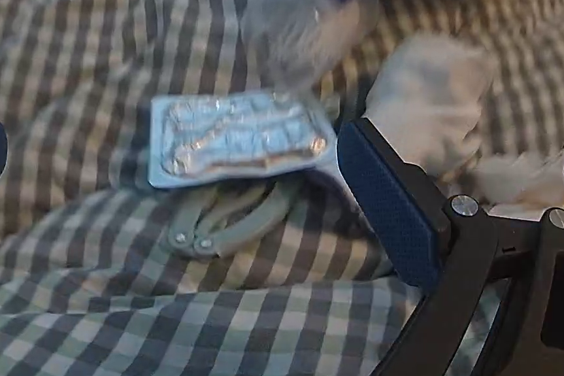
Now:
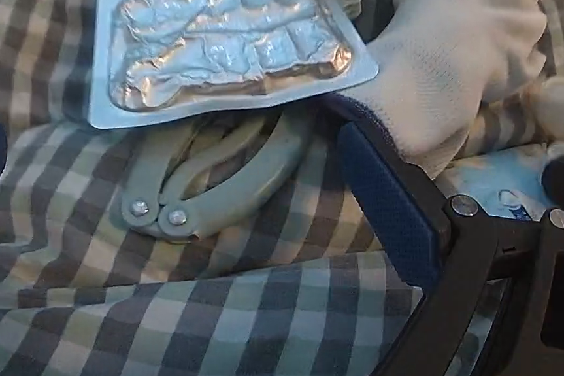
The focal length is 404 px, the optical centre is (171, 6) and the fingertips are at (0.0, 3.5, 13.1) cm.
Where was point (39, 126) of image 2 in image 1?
[103, 190]
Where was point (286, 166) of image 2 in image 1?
[279, 214]
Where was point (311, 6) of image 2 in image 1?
[301, 111]
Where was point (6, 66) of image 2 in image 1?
[79, 146]
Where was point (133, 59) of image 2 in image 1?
[179, 143]
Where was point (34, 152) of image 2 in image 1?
[103, 206]
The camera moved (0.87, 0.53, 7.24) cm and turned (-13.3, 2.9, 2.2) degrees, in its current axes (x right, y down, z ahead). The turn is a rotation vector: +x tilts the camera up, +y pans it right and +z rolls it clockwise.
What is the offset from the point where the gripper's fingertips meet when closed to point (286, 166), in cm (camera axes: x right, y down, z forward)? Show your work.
Same point in image 1: (279, 214)
Lens distortion: too large to triangulate
Depth by eye ~ 11.7 cm
Right of the camera ~ 3.6 cm
Down from the camera ~ 5.1 cm
From the fingertips = (right, down, depth) - fingertips = (3.6, 5.1, 11.7) - (0.0, 3.5, 13.1) = (3.6, 1.6, -1.4) cm
If I closed now, would that point be between the fingertips? maybe
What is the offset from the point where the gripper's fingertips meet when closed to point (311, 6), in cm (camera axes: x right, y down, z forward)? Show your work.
Same point in image 1: (301, 111)
Lens distortion: too large to triangulate
Depth by eye ~ 14.5 cm
Right of the camera ~ 5.3 cm
Down from the camera ~ 0.0 cm
From the fingertips = (right, down, depth) - fingertips = (5.3, 0.0, 14.5) - (0.0, 3.5, 13.1) = (5.3, -3.5, 1.4) cm
If I closed now, would that point be between the fingertips? no
